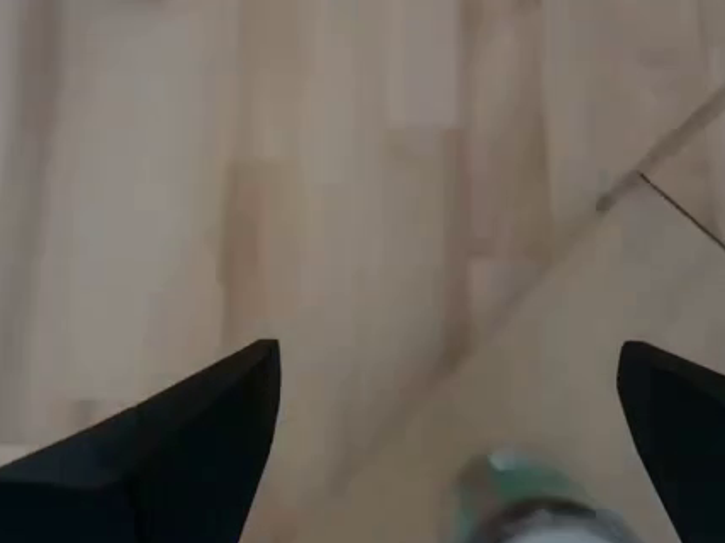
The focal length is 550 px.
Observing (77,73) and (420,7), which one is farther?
(77,73)

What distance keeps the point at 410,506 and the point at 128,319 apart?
0.190 meters

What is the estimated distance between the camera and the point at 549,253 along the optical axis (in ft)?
0.980

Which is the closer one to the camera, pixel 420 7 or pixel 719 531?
pixel 719 531

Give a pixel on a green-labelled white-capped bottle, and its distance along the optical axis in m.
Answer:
(540,540), 0.145 m

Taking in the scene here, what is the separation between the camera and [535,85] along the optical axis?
12.40 inches

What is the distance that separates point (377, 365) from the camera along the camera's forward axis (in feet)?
0.988

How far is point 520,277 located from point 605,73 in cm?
13.2

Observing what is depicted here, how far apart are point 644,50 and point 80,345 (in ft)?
1.210

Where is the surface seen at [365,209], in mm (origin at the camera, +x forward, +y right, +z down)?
(316, 3, -35)

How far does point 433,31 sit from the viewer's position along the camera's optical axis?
1.077 feet

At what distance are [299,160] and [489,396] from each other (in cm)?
17.3

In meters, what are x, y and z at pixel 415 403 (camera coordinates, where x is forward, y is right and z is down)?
(0.295, 0.029, 0.071)

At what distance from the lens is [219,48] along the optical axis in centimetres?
34.5

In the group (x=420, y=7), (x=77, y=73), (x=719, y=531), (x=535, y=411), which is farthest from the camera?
(x=77, y=73)

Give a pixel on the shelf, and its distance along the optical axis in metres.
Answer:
(661, 324), 0.243 metres

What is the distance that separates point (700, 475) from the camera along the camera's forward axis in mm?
79

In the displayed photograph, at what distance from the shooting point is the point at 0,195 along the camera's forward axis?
347 millimetres

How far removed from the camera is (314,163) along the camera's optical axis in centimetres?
32.5
